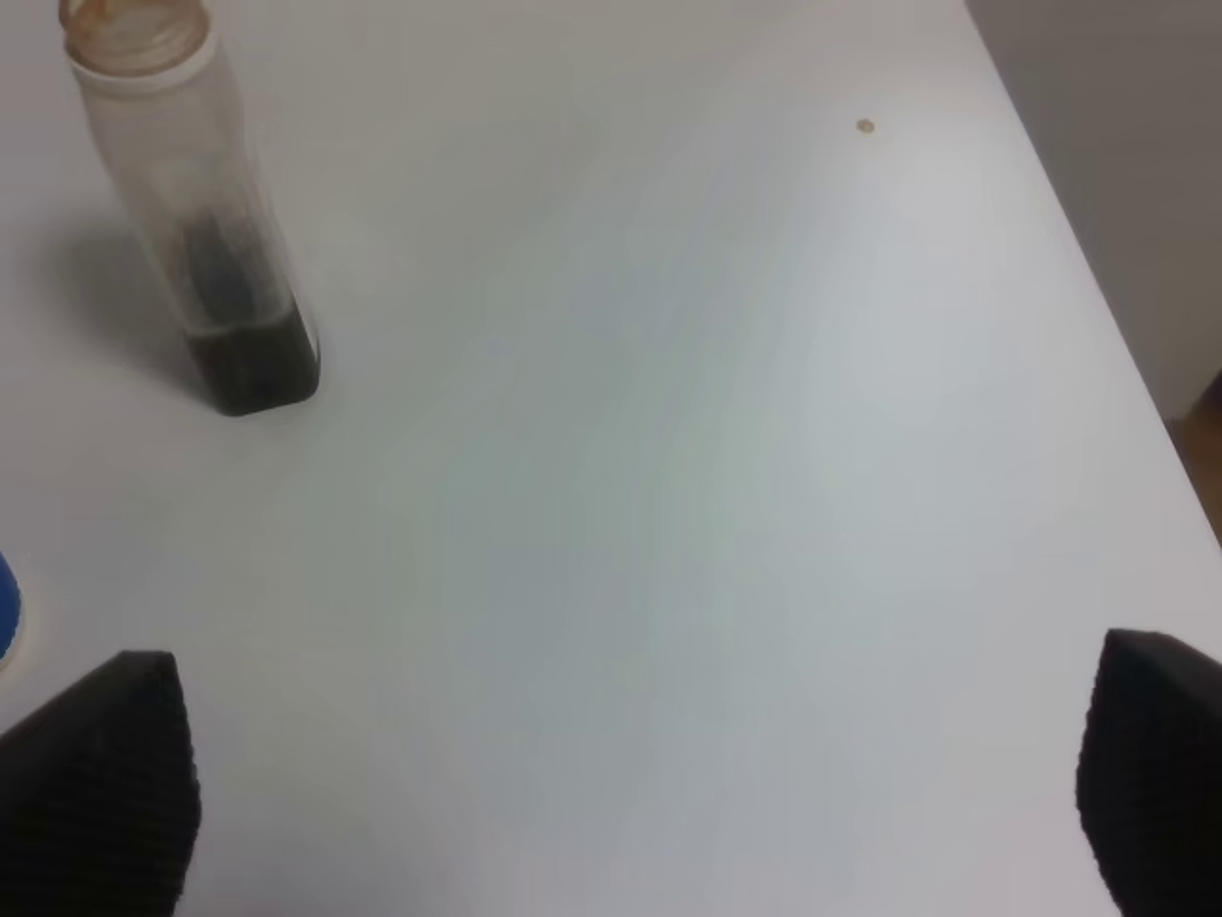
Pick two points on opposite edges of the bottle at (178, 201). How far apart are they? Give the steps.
True size ≈ 4.0 cm
Edge pixels: (130, 217), (259, 175)
Size in the image = √((259 - 130)² + (217 - 175)²) = 136 px
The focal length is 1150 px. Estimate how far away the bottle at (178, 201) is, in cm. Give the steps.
Distance from the camera = focal length × true size / size in the image = 1150 × 4.0 / 136 = 33.8 cm
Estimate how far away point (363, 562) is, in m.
0.395
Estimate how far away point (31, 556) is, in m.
0.393
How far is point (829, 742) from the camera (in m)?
0.362
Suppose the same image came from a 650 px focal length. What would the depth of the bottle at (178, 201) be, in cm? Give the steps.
Distance from the camera = focal length × true size / size in the image = 650 × 4.0 / 136 = 19.1 cm
